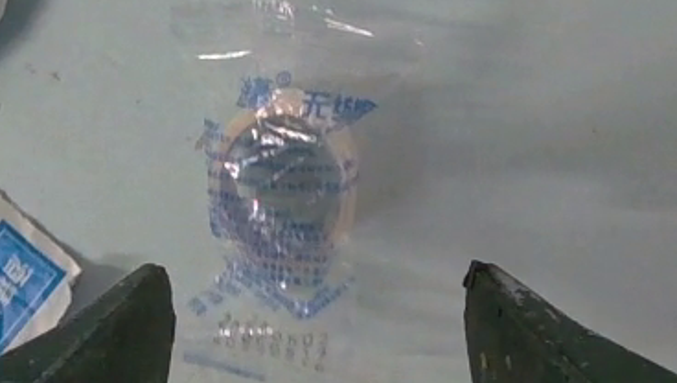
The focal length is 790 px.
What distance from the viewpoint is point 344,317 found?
0.18 m

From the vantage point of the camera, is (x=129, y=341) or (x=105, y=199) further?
(x=105, y=199)

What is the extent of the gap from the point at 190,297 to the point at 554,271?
8.2 centimetres

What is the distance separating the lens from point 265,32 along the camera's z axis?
0.536 ft

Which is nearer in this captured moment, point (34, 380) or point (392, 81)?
point (34, 380)

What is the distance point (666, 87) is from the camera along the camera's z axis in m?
0.15

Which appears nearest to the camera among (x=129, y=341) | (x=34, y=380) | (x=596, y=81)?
(x=34, y=380)

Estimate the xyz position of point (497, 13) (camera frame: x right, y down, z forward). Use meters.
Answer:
(0.031, -0.035, 0.156)

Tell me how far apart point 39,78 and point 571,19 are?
11.3 cm

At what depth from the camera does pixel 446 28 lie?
0.16 meters

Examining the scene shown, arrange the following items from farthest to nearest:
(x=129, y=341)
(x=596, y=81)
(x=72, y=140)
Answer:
(x=72, y=140)
(x=596, y=81)
(x=129, y=341)

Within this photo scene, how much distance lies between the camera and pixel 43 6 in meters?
0.17

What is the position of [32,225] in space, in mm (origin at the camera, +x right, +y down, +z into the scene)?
(-72, 8, 185)

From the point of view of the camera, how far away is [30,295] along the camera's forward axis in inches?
7.50

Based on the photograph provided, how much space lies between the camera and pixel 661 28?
0.15 meters

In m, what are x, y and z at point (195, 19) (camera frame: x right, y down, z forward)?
(-0.030, -0.036, 0.165)

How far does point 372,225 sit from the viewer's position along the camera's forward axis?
17.3 cm

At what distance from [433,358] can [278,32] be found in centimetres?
8.0

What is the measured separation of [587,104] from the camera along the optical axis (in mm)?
158

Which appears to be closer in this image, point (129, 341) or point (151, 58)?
point (129, 341)

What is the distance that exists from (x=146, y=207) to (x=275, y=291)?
35mm

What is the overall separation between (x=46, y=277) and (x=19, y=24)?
0.06 metres

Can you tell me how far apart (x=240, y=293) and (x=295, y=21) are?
0.208 ft
